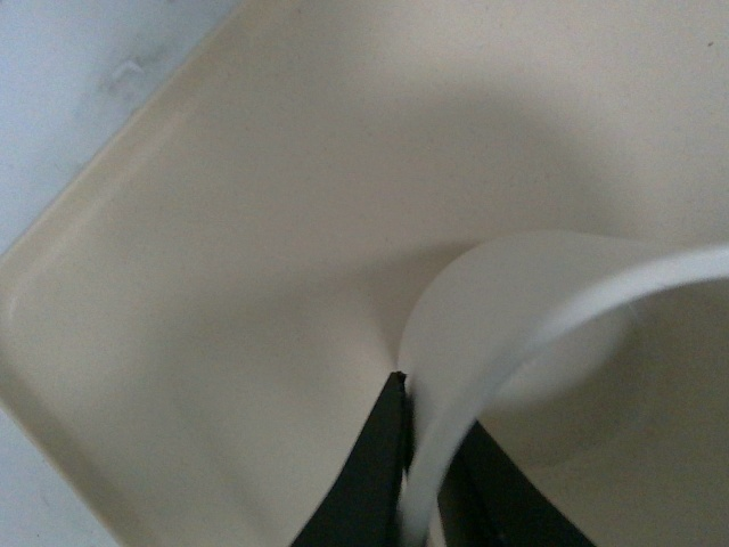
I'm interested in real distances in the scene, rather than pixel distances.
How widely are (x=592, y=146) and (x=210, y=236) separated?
0.13 m

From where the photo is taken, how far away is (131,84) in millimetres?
160

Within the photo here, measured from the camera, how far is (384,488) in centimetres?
6.7

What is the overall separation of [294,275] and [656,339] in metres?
0.12

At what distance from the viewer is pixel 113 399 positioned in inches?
6.58

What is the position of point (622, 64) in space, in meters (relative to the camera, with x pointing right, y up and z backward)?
(0.082, 0.069, -0.143)

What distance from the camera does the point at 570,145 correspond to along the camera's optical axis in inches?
5.76

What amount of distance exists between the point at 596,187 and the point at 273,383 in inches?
4.99

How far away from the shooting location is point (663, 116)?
14.3cm

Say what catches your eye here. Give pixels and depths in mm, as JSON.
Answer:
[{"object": "plate", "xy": [229, 286], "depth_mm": 160}]

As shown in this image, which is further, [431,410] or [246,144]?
[246,144]

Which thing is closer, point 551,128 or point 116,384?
point 551,128

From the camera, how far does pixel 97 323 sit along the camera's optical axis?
0.17 metres

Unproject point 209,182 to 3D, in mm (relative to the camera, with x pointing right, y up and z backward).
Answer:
(-54, 34, -159)

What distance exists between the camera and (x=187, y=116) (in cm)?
15.8

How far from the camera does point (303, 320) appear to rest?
0.16 meters
